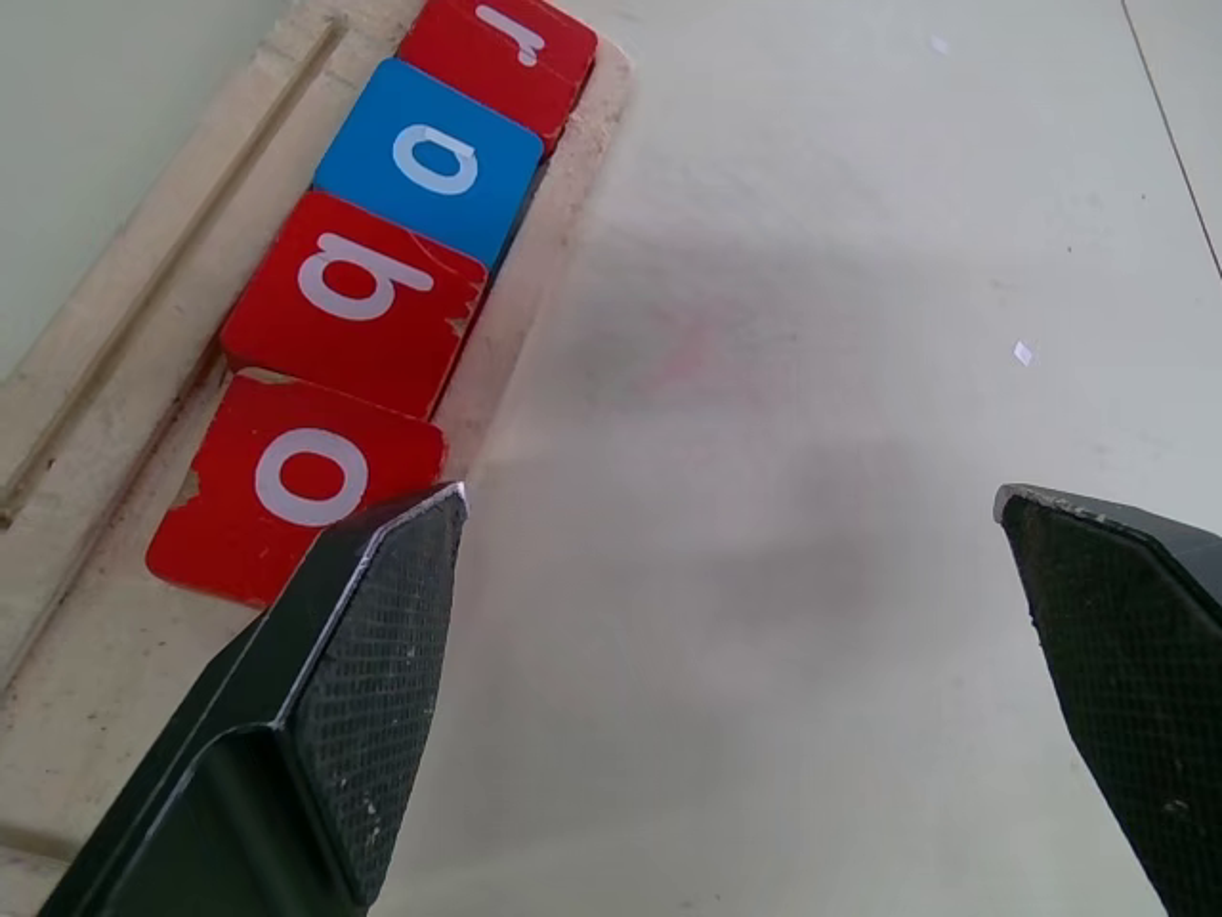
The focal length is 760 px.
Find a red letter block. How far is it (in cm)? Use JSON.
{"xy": [294, 457], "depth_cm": 10.3}
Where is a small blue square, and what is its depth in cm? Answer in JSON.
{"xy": [422, 157], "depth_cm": 12.7}
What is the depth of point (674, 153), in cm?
15.9
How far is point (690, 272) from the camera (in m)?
0.151
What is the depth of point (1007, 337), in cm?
18.1
